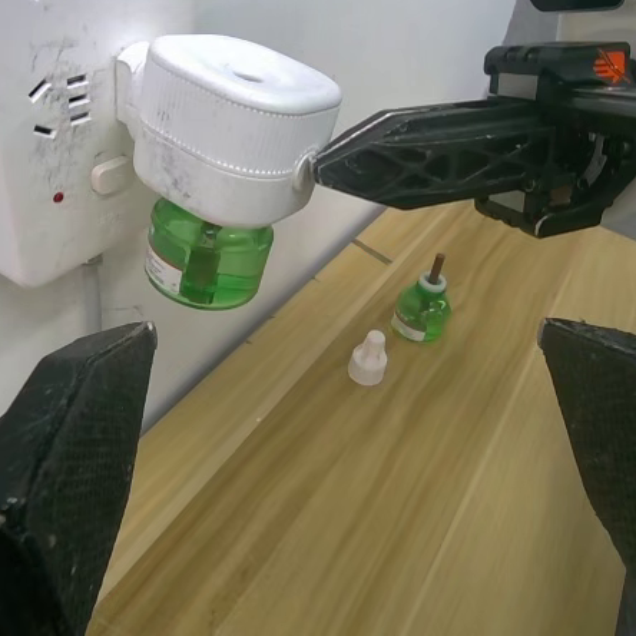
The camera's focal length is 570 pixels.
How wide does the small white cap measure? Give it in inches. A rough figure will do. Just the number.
1
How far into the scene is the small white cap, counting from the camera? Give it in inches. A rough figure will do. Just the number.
16
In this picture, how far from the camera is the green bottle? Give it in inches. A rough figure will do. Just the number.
7
